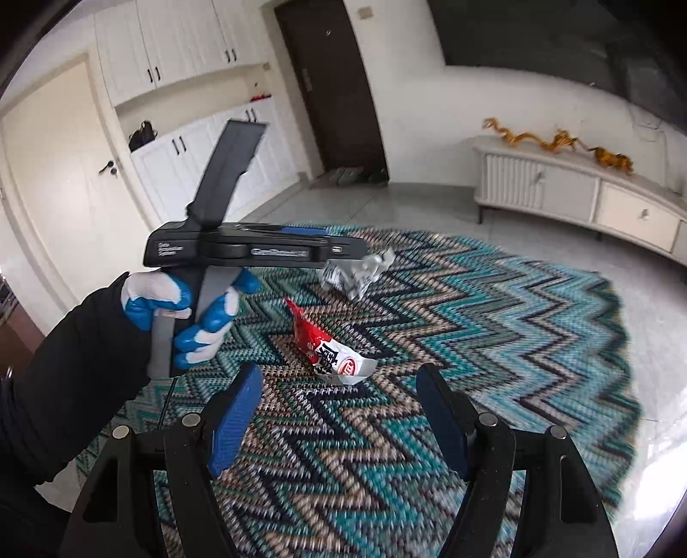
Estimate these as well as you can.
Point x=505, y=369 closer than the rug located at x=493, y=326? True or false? true
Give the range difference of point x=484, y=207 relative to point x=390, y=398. 1067 millimeters
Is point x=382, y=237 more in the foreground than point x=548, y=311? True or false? false
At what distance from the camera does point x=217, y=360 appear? 268 millimeters
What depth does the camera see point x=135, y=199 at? 1272 millimeters
